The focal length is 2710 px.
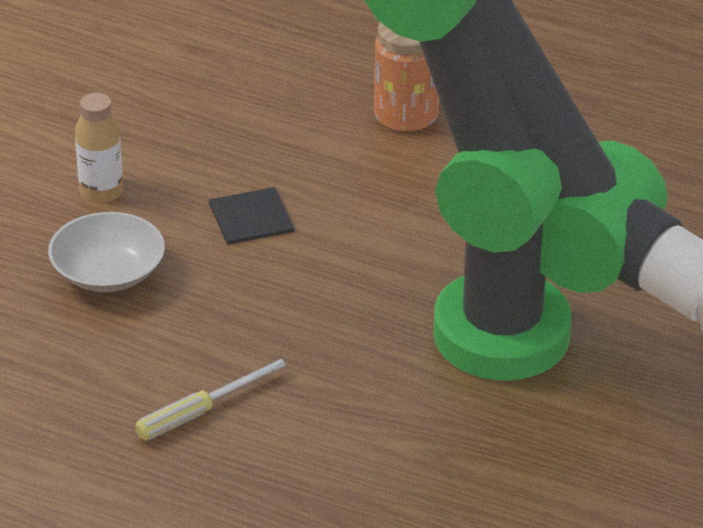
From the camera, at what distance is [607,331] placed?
2546mm

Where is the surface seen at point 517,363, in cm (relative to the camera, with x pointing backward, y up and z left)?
(-247.4, -9.1, -15.1)

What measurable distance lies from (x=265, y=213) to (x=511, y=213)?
377mm

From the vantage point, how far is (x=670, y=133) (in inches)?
109.60

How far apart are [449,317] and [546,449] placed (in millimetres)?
166

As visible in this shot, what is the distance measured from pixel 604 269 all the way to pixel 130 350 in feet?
1.47

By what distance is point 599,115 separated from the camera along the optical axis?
280.8 cm

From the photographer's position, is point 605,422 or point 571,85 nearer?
point 605,422

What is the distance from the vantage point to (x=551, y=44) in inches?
114.39

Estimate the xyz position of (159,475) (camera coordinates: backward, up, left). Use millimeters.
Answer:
(-2393, -186, 170)

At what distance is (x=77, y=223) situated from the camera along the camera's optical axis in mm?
2621

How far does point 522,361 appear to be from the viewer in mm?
2474

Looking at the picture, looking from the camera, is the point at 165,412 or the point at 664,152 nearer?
the point at 165,412

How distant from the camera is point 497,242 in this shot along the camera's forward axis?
2.40 m

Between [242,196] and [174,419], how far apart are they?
33.9 cm

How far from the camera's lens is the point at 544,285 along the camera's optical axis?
2490 mm
